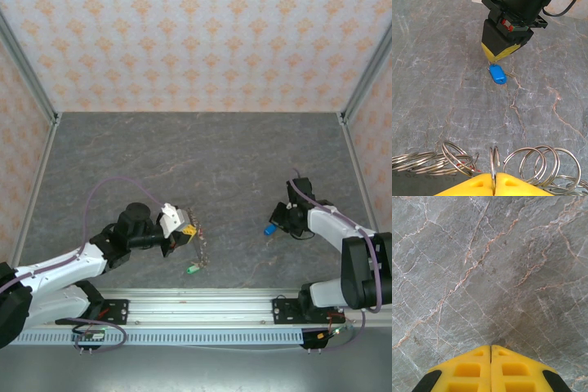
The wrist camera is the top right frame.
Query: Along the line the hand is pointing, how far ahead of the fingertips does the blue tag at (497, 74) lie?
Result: approximately 27 cm
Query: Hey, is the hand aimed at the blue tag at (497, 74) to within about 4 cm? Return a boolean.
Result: true
